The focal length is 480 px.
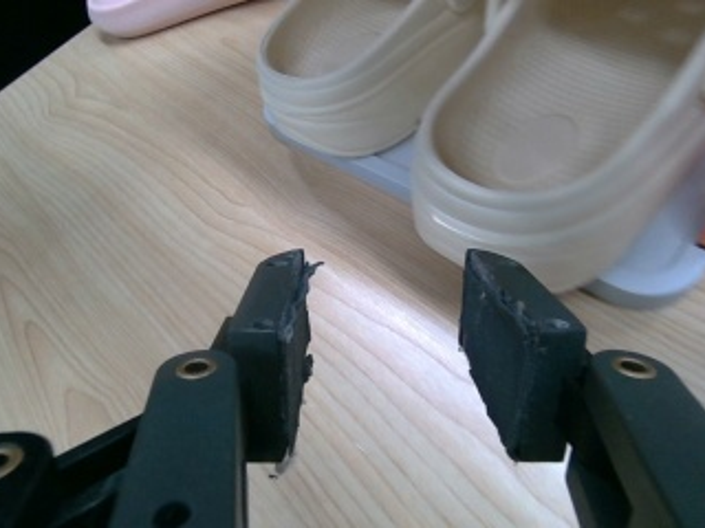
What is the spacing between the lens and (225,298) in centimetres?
23.9

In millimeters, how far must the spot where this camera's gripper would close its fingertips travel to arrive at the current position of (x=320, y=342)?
107

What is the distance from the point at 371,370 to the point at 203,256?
11.6 cm

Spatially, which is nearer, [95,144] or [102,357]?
[102,357]

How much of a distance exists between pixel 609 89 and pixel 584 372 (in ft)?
0.524

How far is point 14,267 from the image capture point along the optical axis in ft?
0.959

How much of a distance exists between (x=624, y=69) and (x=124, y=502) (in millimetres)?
221

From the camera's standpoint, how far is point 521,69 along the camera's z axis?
0.195 m

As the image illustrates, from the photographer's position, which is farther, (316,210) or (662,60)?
(316,210)

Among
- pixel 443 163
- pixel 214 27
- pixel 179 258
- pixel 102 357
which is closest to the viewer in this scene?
pixel 443 163

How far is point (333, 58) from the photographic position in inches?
9.93

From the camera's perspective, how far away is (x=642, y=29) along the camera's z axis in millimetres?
195

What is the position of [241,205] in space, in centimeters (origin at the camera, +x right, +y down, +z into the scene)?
(-6.3, -3.3, 27.0)

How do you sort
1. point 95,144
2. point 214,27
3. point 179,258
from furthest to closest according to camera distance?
1. point 214,27
2. point 95,144
3. point 179,258

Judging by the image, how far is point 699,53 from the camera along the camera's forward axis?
14.9cm

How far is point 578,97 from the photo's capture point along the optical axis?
19.2 cm

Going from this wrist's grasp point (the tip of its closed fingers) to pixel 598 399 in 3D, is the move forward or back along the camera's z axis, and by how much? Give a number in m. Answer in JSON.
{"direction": "back", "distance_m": 0.045}

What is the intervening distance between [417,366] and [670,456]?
0.145 m

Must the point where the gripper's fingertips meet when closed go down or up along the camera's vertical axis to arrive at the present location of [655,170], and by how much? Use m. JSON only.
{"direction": "up", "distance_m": 0.037}

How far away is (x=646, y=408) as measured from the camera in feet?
0.201

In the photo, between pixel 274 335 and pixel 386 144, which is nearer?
pixel 274 335

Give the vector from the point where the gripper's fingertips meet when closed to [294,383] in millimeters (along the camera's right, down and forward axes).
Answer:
(-17, 14, -32)

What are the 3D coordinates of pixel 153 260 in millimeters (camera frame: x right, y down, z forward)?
(-111, -2, 265)

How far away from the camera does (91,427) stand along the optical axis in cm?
22.1

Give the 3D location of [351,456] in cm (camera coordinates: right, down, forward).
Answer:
(0.0, 7.5, 18.5)

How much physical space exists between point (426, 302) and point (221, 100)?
212mm

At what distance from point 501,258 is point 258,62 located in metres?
0.177
